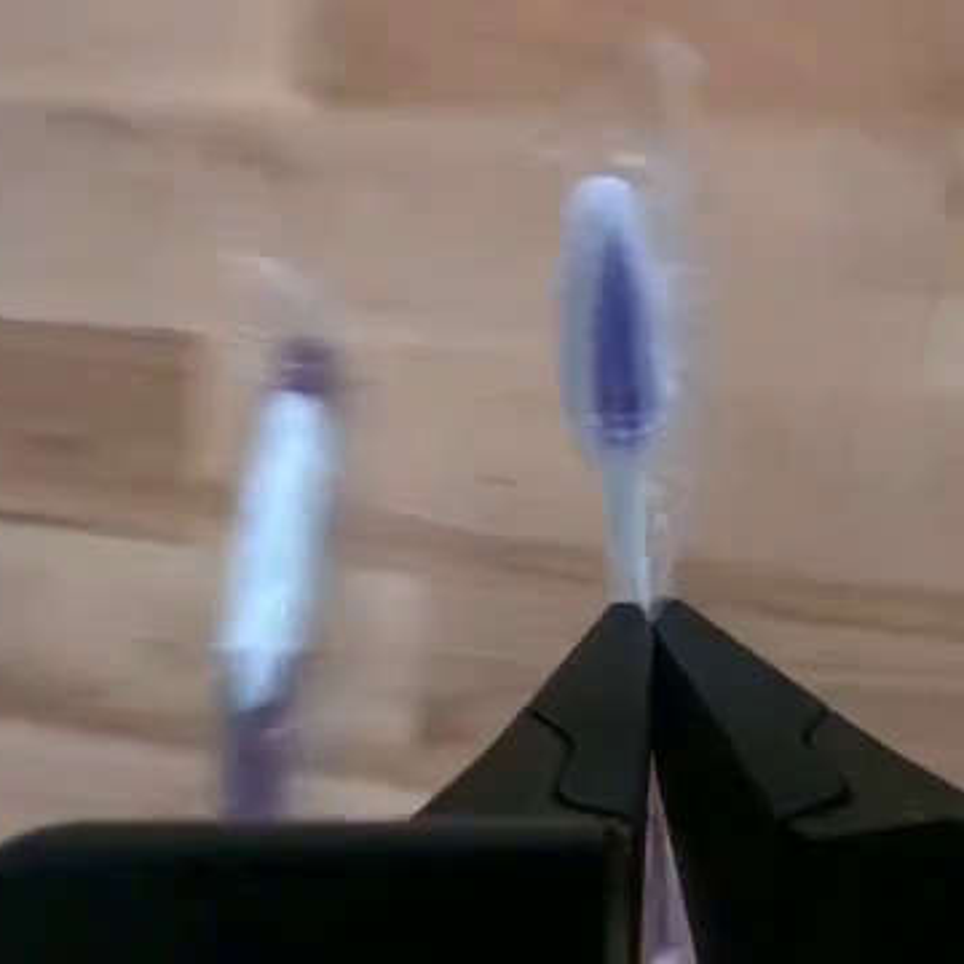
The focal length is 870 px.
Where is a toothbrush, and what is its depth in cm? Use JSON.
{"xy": [277, 571], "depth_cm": 16.8}
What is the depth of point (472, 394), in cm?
16.0
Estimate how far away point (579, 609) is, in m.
0.161
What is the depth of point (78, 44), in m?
0.167
